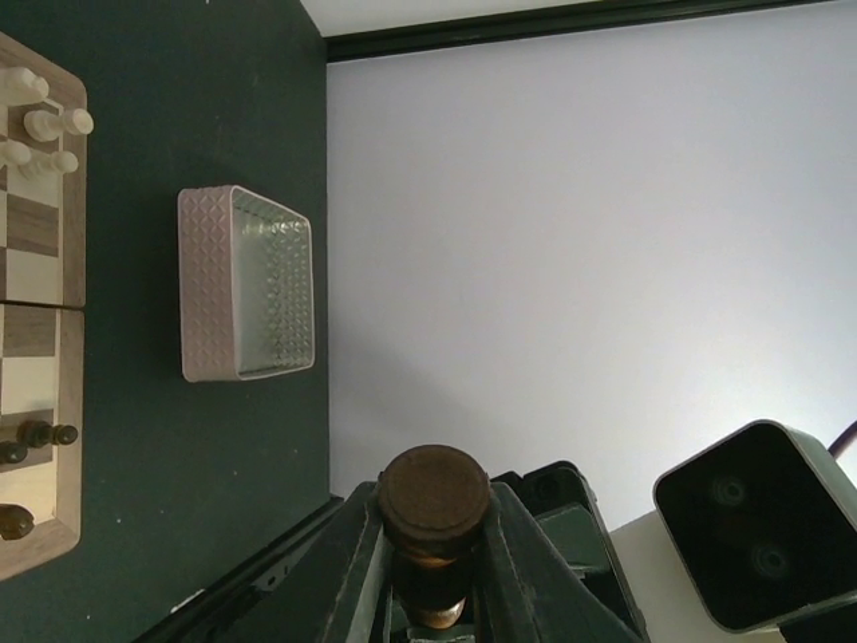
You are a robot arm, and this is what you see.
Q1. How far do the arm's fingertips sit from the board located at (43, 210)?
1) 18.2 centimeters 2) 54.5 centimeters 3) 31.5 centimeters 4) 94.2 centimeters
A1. 3

